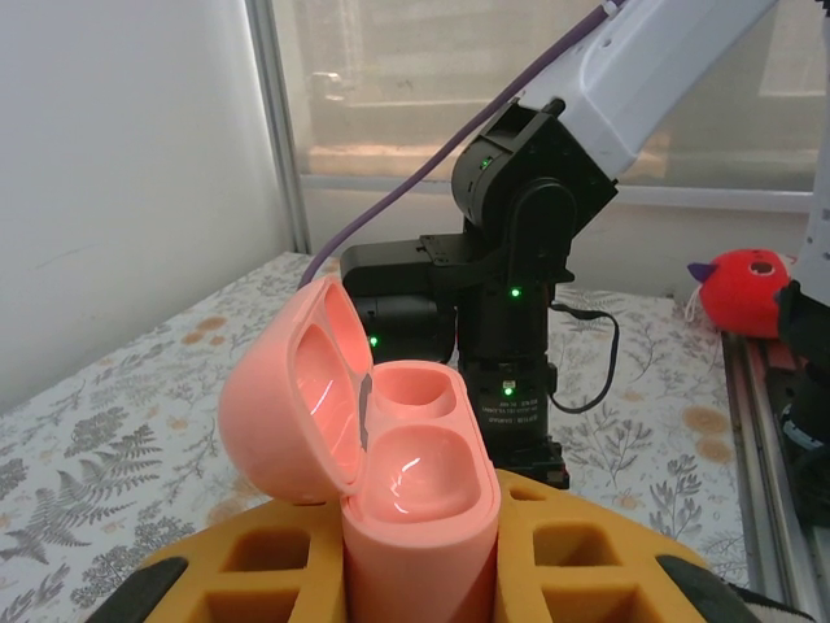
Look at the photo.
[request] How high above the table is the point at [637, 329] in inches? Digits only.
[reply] 0.0
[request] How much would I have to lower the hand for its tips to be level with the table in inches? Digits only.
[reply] 9.8
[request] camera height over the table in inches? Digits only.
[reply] 12.7
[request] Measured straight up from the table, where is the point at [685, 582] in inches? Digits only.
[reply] 10.5
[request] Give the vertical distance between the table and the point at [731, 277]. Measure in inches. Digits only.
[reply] 2.9
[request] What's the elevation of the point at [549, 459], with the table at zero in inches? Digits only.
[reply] 4.2
